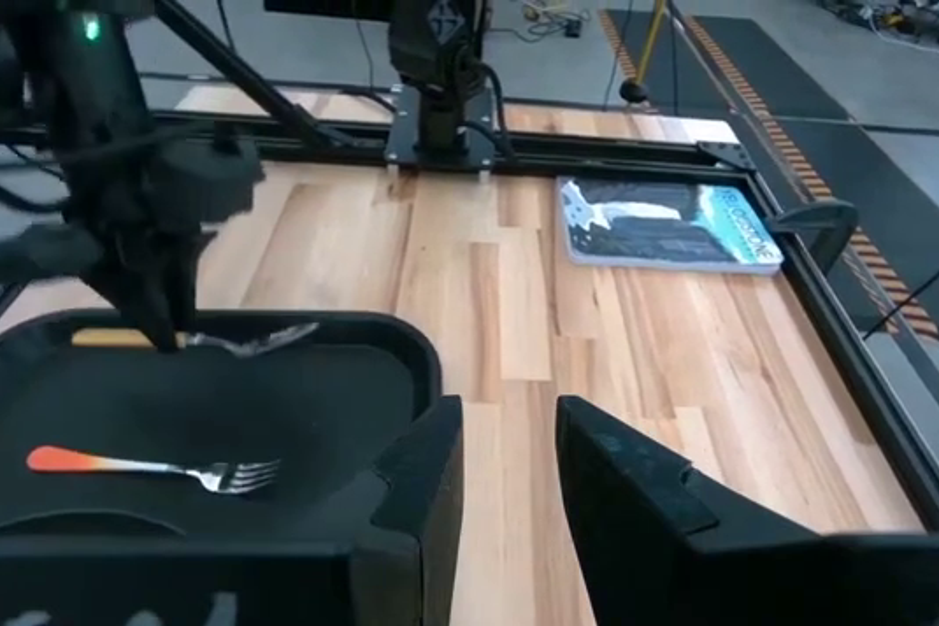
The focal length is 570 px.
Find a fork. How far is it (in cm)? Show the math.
Location: (230, 479)
Endpoints: (26, 463), (272, 478)
Apparent size = √((272 − 26)² + (478 − 463)²) = 246 px
Physical size ≈ 16.3 cm
Distance = focal length × physical size / apparent size = 570 × 16.3 / 246 = 37.8 cm
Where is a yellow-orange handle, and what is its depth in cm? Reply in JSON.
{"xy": [113, 339], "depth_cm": 45.7}
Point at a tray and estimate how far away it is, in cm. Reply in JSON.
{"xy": [323, 404], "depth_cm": 43.1}
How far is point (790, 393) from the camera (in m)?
0.471
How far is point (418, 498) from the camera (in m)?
0.065
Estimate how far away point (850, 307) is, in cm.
182.0
